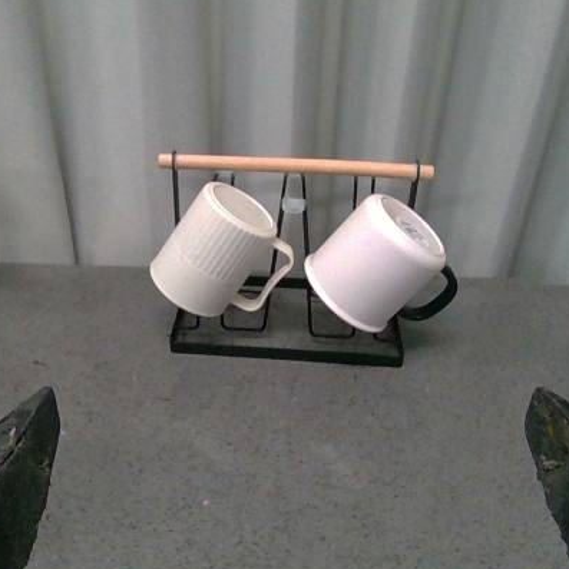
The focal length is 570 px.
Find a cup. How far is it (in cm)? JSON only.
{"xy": [209, 254], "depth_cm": 47.8}
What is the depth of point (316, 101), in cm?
61.3
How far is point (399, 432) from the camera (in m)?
0.464
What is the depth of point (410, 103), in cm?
59.1
